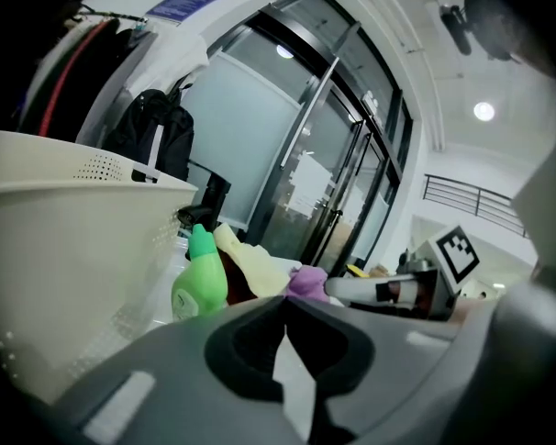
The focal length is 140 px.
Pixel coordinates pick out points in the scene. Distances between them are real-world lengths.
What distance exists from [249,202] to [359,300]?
1110 mm

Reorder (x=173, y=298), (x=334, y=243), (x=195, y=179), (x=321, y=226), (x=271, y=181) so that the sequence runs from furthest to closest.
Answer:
1. (x=334, y=243)
2. (x=321, y=226)
3. (x=271, y=181)
4. (x=195, y=179)
5. (x=173, y=298)

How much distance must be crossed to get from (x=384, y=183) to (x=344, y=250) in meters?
1.62

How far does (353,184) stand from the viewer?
158.1 centimetres

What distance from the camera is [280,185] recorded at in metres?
1.16

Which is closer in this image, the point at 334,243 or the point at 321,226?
the point at 321,226

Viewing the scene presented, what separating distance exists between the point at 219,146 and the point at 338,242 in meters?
1.84

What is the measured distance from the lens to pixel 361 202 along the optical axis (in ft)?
6.19

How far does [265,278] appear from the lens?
27.4cm

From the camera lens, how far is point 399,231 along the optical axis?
94.24 inches

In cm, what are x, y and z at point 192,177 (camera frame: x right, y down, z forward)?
(-62.2, -32.9, 89.5)

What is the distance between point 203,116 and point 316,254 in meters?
1.77

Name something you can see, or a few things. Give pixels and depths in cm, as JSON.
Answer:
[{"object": "yellow towel", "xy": [253, 263], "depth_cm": 28.0}]

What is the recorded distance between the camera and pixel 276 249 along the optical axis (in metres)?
1.41

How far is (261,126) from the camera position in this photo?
992 millimetres

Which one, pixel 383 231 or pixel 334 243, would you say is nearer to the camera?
pixel 334 243

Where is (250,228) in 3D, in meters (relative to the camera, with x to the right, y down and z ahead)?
(-0.226, 0.053, 1.143)

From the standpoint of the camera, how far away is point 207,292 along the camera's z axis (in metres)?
0.13
